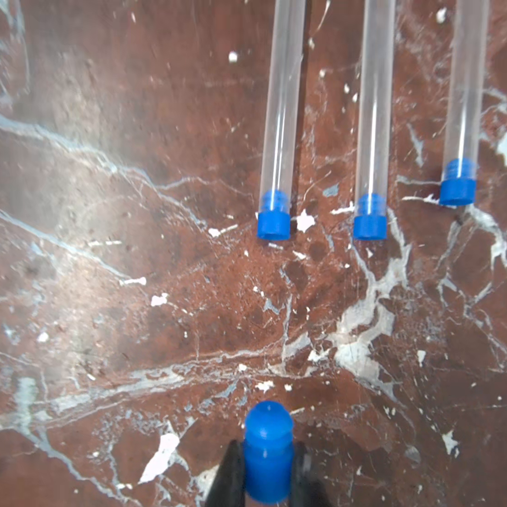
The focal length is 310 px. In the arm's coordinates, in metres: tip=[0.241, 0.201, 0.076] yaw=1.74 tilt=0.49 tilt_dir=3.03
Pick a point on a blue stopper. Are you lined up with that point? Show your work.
Blue stopper: at (266, 437)
Spot straight below the gripper: (265, 454)
Error right in the picture: about -0.001 m
Error up in the picture: about 0.009 m
Picture right, in the arm's axes = (cos(yaw), sin(yaw)) = (cos(1.74), sin(1.74)) = (-0.168, 0.986)
Picture up, in the arm's axes = (-sin(yaw), cos(yaw)) = (-0.986, -0.168)
Move = error right * picture right + error up * picture up = -0.001 * (-0.168, 0.986) + 0.009 * (-0.986, -0.168) = (-0.009, -0.002) m
New position = tip + move = (0.241, 0.201) + (-0.009, -0.002) = (0.232, 0.199) m
Distance to move = sqrt((-0.009)^2 + (-0.002)^2) = 0.009 m
Lined up (within 0.02 m)? 0.009 < 0.02, so yes
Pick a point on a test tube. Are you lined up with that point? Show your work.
Test tube: at (471, 56)
Spot straight below the gripper: (265, 454)
Error right in the picture: about 0.118 m
Error up in the picture: about 0.162 m
Picture right, in the arm's axes = (cos(yaw), sin(yaw)) = (cos(1.74), sin(1.74)) = (-0.168, 0.986)
Picture up, in the arm's axes = (-sin(yaw), cos(yaw)) = (-0.986, -0.168)
Move = error right * picture right + error up * picture up = 0.118 * (-0.168, 0.986) + 0.162 * (-0.986, -0.168) = (-0.180, 0.089) m
New position = tip + move = (0.241, 0.201) + (-0.180, 0.089) = (0.061, 0.290) m
Distance to move = sqrt((-0.180)^2 + 0.089^2) = 0.201 m
Lined up (within 0.02 m)? 0.201 >= 0.02, so no
